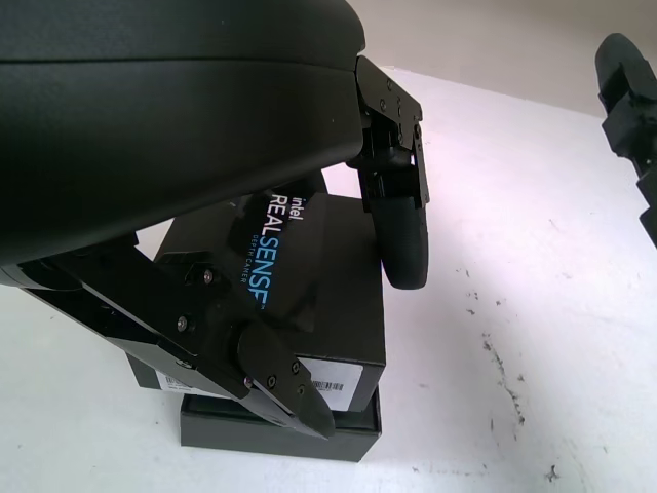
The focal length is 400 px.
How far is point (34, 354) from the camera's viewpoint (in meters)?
0.18

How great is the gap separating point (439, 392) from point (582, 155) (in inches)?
15.33

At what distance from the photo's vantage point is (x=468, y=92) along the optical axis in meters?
0.50

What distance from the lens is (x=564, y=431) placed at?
0.23 m

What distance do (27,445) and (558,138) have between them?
556 mm

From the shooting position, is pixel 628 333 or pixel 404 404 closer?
pixel 404 404

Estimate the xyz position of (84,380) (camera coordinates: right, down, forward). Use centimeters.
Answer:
(-11.1, 6.3, 18.2)

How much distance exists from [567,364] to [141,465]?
258 mm

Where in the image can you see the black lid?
(307, 267)

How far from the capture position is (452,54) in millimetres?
499

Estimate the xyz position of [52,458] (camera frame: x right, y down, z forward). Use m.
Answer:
(-0.110, 0.086, 0.160)

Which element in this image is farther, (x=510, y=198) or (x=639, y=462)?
(x=510, y=198)

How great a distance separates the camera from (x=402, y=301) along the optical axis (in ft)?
0.87

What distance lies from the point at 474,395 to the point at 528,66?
45.7cm

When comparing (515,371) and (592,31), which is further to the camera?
(592,31)

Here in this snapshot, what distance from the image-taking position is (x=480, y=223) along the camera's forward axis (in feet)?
1.10

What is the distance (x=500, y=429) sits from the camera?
222mm

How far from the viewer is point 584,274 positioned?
1.093 ft
